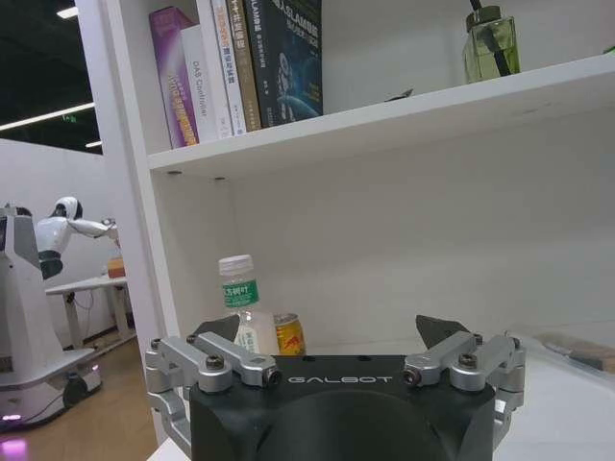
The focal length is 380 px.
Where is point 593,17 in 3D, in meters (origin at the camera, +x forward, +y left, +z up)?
(0.557, -0.417, 0.322)

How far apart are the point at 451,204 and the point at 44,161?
4399 millimetres

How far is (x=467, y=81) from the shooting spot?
0.522m

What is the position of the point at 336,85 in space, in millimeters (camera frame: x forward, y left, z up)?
(642, -45, 254)

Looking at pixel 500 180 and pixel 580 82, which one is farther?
pixel 500 180

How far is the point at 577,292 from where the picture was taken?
0.590 m

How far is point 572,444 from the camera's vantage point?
1.066 ft

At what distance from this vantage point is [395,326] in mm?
654

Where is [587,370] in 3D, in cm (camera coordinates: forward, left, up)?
(44.3, -32.7, -15.9)

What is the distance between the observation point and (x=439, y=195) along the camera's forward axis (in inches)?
24.44

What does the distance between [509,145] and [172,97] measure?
510 mm

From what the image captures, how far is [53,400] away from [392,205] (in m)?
2.573

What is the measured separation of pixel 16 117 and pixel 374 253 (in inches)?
260.39

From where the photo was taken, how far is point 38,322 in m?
2.312

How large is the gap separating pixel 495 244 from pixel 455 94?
0.312 metres

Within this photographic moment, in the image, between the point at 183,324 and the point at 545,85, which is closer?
the point at 545,85

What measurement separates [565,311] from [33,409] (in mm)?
2693

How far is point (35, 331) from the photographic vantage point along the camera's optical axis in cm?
228.0

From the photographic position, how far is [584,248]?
583 mm

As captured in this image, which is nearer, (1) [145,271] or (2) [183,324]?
(2) [183,324]

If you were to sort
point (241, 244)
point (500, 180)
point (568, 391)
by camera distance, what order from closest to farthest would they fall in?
1. point (568, 391)
2. point (500, 180)
3. point (241, 244)

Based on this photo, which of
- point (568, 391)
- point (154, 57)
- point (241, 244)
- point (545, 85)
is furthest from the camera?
point (241, 244)

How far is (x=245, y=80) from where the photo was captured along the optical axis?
48.4 centimetres
